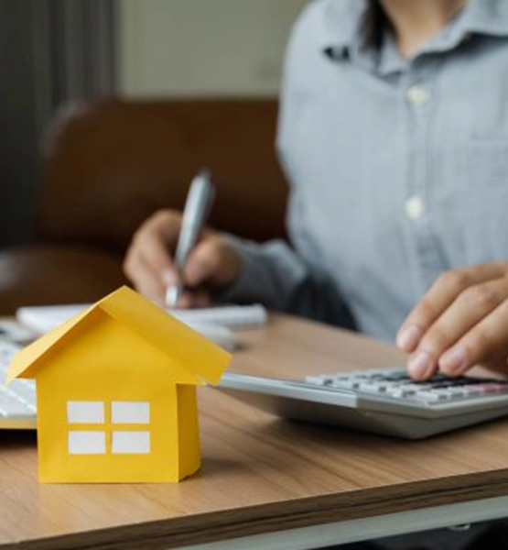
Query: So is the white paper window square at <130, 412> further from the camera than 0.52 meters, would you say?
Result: Yes
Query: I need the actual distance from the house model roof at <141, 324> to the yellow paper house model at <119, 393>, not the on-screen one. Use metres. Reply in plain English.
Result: Around 0.038 meters.
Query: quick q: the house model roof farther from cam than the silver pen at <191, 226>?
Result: No
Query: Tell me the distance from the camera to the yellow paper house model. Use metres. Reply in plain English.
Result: 1.015 meters, roughly.
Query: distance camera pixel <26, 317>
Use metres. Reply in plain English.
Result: Roughly 1.477 meters.
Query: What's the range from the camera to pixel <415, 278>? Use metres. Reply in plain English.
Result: 1.628 meters or so.
